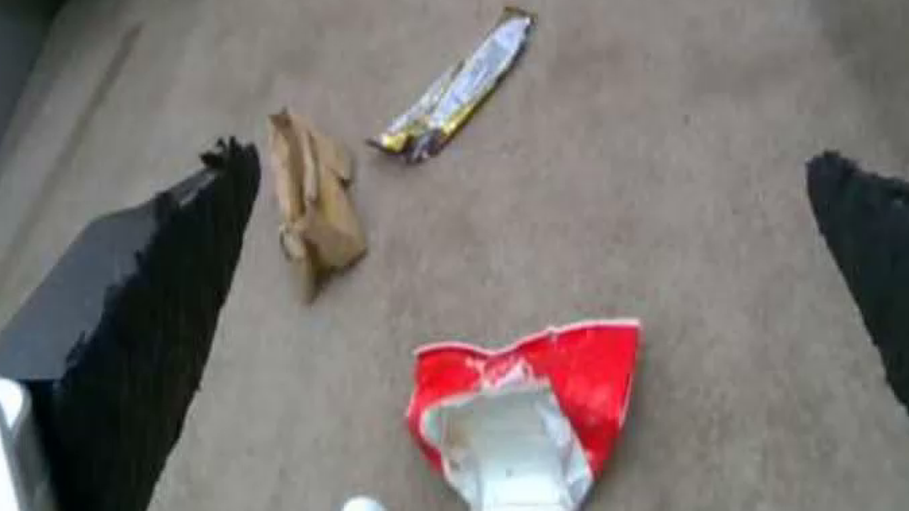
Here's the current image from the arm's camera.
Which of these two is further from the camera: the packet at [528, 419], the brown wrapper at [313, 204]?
The brown wrapper
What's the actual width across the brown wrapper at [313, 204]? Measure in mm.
70 millimeters
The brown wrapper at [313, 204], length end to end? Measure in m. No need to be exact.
0.15 meters
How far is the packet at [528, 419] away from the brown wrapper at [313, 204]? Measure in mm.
294 millimeters
